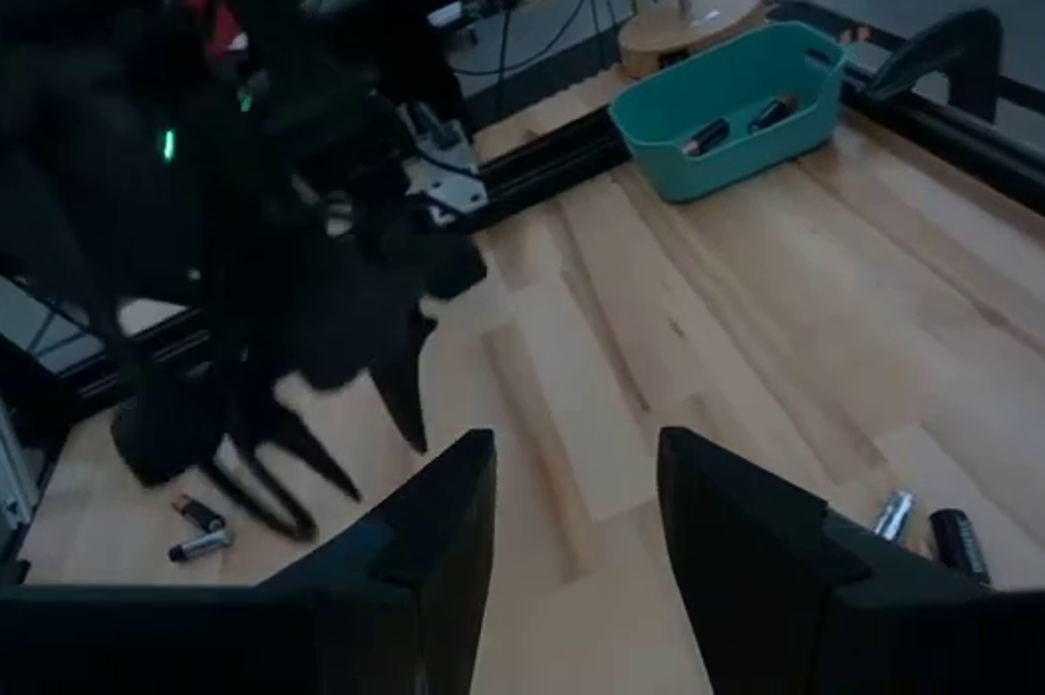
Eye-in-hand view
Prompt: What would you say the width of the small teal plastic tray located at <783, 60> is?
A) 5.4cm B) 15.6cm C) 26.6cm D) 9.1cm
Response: B

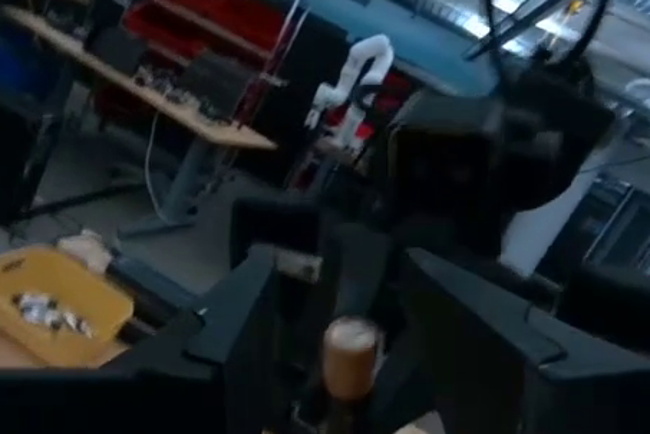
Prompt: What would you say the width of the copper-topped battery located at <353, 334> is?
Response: 1.4cm

